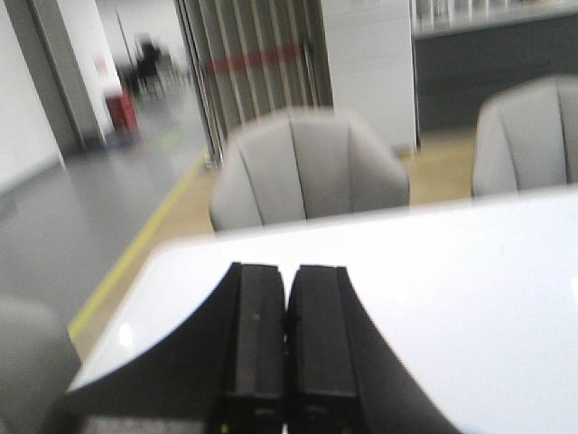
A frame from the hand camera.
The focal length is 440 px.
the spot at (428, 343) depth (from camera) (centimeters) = 56
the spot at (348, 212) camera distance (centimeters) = 116
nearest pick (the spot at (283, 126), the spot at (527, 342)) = spot at (527, 342)
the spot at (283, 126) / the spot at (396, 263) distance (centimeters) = 58
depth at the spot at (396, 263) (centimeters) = 73
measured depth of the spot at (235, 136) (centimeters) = 119
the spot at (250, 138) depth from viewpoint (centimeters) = 116
